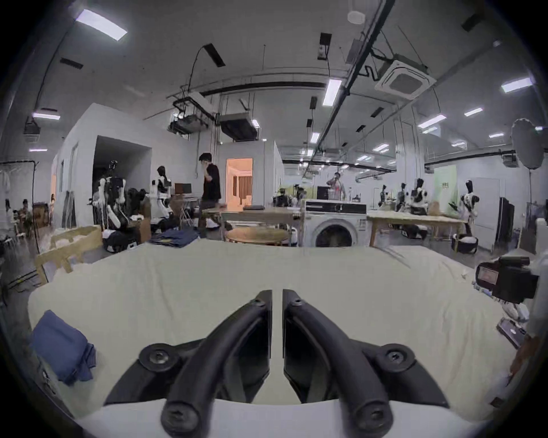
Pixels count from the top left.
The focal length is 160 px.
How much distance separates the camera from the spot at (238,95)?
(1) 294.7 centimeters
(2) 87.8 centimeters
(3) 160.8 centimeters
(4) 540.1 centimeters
(4) 540.1 centimeters
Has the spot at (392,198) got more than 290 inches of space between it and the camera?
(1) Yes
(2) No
(2) No
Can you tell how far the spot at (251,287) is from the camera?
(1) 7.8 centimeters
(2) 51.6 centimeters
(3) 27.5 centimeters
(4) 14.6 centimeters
(2) 51.6 centimeters
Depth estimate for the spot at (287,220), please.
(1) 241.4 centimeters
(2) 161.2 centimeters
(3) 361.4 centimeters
(2) 161.2 centimeters
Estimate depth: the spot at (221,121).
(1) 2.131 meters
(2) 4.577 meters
(2) 4.577 meters
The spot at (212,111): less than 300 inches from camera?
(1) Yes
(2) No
(1) Yes
